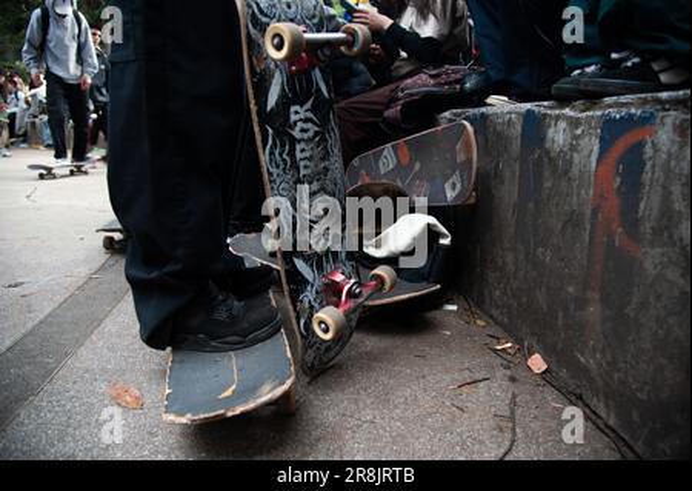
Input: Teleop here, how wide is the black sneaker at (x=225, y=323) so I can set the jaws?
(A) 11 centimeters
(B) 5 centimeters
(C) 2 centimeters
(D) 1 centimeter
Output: A
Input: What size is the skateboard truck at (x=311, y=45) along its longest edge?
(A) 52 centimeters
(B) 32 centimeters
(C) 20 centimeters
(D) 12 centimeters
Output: C
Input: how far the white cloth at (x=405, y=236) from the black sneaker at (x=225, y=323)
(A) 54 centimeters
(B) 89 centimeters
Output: A
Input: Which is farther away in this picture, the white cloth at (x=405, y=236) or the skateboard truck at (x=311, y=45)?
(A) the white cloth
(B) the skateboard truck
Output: A
